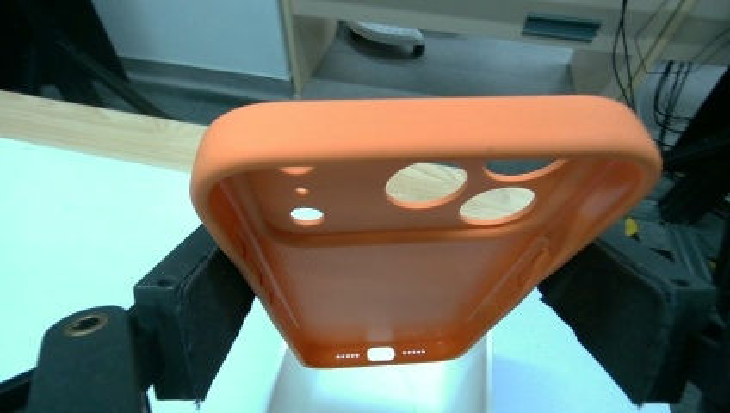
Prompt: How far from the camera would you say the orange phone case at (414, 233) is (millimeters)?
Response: 81 millimeters.

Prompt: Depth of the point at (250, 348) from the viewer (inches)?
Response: 10.5 inches.

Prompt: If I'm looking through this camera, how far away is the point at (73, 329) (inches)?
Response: 2.4 inches.

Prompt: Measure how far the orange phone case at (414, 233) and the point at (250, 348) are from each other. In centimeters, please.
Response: 22.8 centimeters.

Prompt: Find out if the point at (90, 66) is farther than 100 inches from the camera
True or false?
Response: False.

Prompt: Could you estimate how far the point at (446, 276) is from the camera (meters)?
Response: 0.096 meters.

